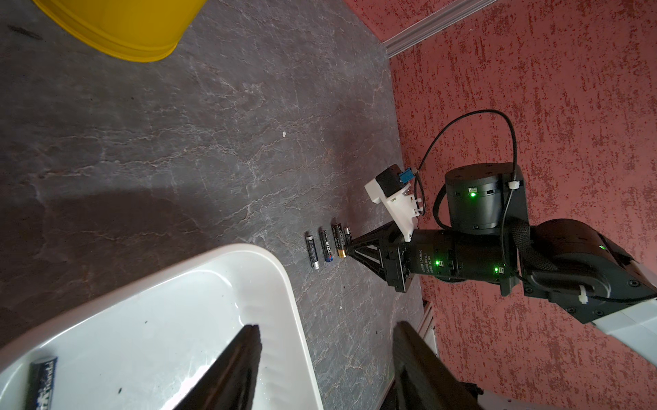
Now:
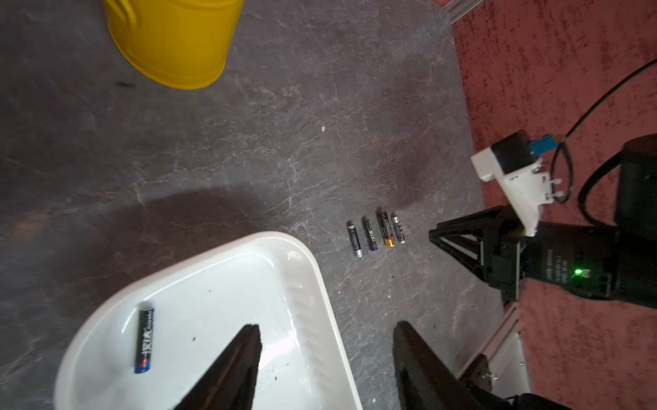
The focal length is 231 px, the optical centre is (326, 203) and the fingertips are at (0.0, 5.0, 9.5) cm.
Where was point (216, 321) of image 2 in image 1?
[154, 361]
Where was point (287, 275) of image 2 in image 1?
[245, 294]
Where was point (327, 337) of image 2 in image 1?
[291, 357]
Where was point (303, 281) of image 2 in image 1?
[267, 299]
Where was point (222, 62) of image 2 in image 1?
[177, 39]
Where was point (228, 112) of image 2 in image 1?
[179, 99]
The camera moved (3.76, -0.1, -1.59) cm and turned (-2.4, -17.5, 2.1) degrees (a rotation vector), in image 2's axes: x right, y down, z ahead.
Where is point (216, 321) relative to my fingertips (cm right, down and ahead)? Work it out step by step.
Match in image 1: (154, 361)
Lens distortion: small
Without the rotation = (154, 361) rotated by (2.4, 17.5, -2.1) degrees = (253, 330)
Parallax in x = 253 - 216 = 37 px
Pixels from centre = 253 - 326 = -73 px
Depth = (focal length * move right - pixels from centre * move ahead) / parallax = (231 * 3.76 - (-73) * (-1.59)) / 37 = (868.56 - 116.07) / 37 = 752.49 / 37 = 20.3 cm
Right of the camera ~ -9.7 cm
Down from the camera ~ 9.8 cm
From the fingertips = (right, down, depth) - fingertips = (-9.7, 9.8, 20.3) - (0.0, 5.0, 9.5) = (-9.7, 4.8, 10.8) cm
Would the fingertips close on that exact spot? no
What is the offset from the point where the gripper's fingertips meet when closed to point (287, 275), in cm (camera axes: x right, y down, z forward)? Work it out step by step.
Match in image 1: (245, 294)
Lens distortion: small
Without the rotation = (245, 294) rotated by (2.4, 17.5, -2.1) degrees = (322, 280)
Parallax in x = 322 - 287 = 35 px
Pixels from centre = 322 - 326 = -4 px
Depth = (focal length * move right - pixels from centre * move ahead) / parallax = (231 * 3.76 - (-4) * (-1.59)) / 35 = (868.56 - 6.36) / 35 = 862.2 / 35 = 24.6 cm
Right of the camera ~ -4.2 cm
Down from the camera ~ 7.3 cm
From the fingertips = (right, down, depth) - fingertips = (-4.2, 7.3, 24.6) - (0.0, 5.0, 9.5) = (-4.2, 2.3, 15.1) cm
Would the fingertips close on that exact spot? no
